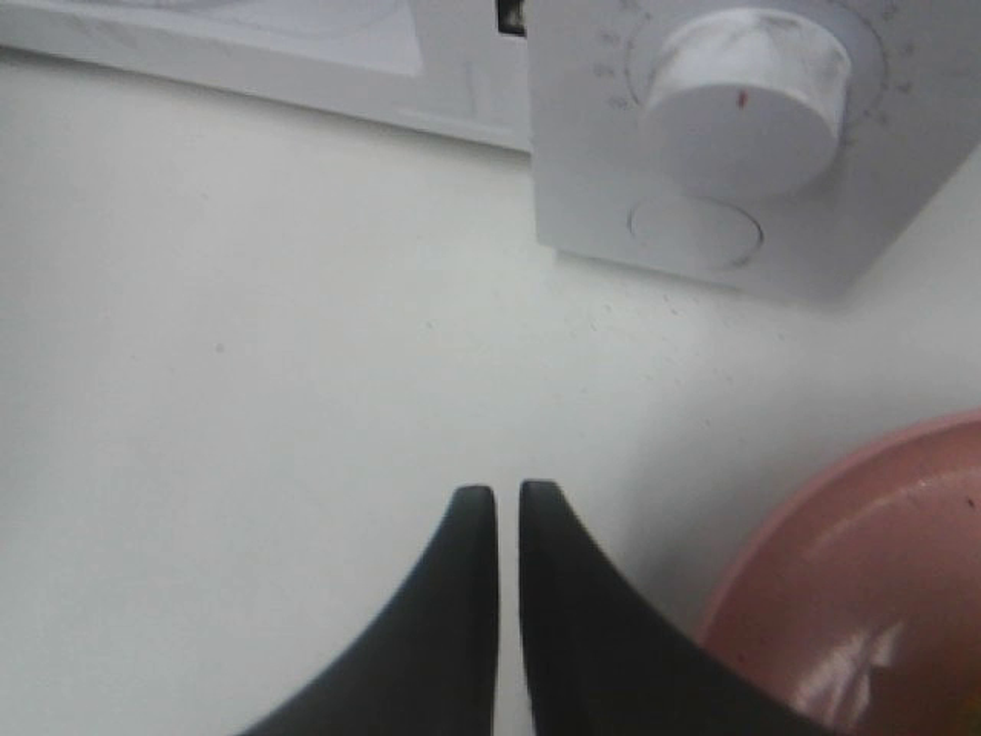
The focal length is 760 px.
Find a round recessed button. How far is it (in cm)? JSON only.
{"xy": [693, 233], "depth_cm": 20.4}
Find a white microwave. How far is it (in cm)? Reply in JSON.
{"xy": [747, 144], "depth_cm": 13.9}
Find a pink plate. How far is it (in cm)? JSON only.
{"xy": [846, 609], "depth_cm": 20.1}
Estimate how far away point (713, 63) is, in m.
0.130
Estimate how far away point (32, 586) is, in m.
0.228
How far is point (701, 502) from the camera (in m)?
0.226
